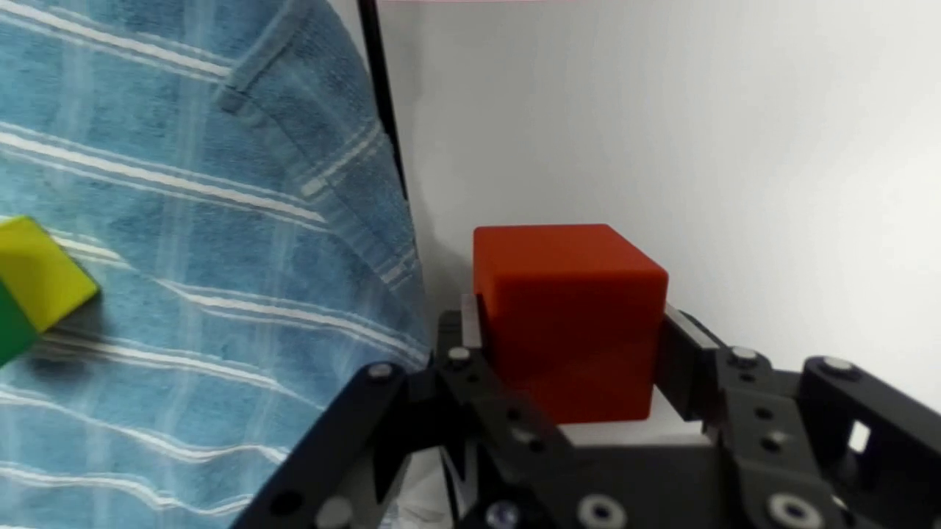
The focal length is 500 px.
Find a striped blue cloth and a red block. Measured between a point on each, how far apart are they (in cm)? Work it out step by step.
Striped blue cloth: pixel (197, 166), depth ≈ 24.2 cm
Red block: pixel (570, 287), depth ≈ 13.8 cm
Gap in the image plane ≈ 16.6 cm
Depth gap = 24.2 - 13.8 = 10.4 cm
Total distance = √(gap in the image plane² + depth gap²) = √(16.6² + 10.4²) = 19.6 cm
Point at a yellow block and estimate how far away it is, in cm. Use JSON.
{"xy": [50, 287], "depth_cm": 24.1}
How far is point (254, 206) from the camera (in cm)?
25.2
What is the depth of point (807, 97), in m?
0.244
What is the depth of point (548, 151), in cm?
25.0
